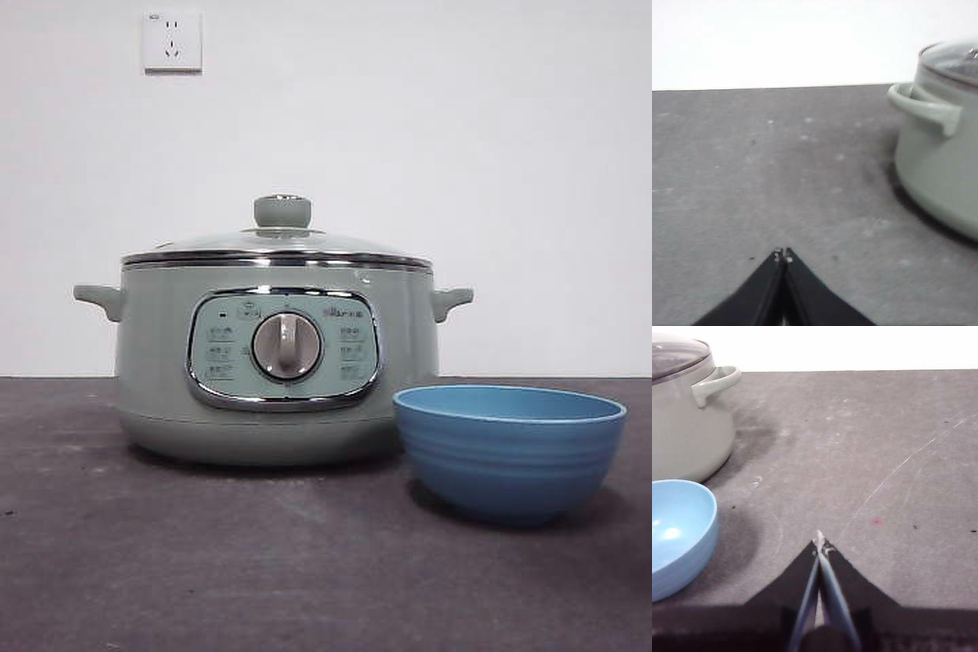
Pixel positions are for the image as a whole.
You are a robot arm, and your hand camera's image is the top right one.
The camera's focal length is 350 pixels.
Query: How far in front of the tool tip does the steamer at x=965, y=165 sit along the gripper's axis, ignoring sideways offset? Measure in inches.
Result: 6.1 in.
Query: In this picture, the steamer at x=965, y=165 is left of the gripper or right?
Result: Right.
